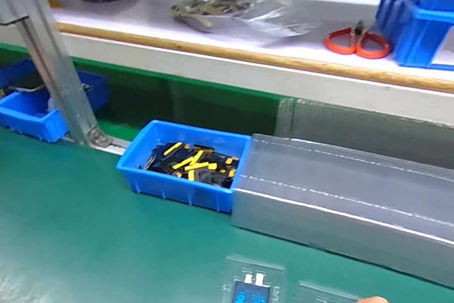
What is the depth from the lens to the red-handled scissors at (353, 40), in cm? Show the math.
Edges: (324, 38), (391, 49)
Actual size parallel to the image plane ~ 9.6 cm
Size in the image = sqrt((391 - 324)**2 + (49 - 38)**2) = 68 px
Focal length ~ 280 px
Depth = focal length * actual size / size in the image = 280 * 9.6 / 68 = 39.5 cm
